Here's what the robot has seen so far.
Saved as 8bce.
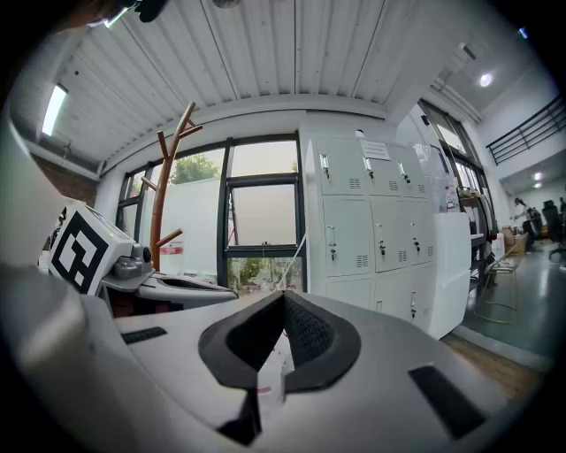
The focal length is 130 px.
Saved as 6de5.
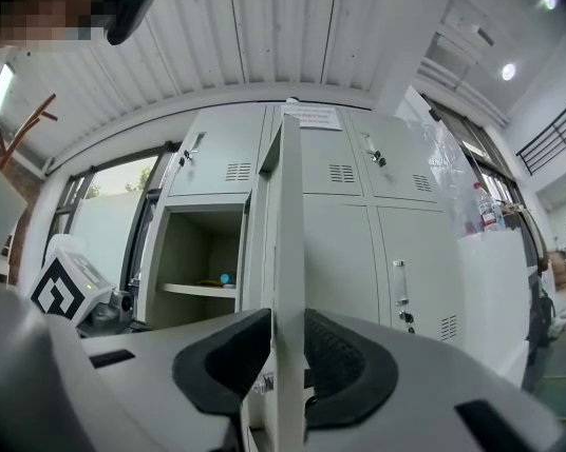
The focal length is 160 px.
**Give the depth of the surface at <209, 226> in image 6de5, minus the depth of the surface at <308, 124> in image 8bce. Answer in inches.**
-27.9

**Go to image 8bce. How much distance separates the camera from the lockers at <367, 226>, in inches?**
26.8

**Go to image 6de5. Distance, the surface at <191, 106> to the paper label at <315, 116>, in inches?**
56.7

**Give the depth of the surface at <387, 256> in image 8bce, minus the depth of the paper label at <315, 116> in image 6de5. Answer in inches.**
5.3

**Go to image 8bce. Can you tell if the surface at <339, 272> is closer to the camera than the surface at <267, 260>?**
Yes

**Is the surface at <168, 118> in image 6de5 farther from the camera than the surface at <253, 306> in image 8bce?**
Yes

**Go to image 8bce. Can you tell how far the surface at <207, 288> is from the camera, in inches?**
5.4

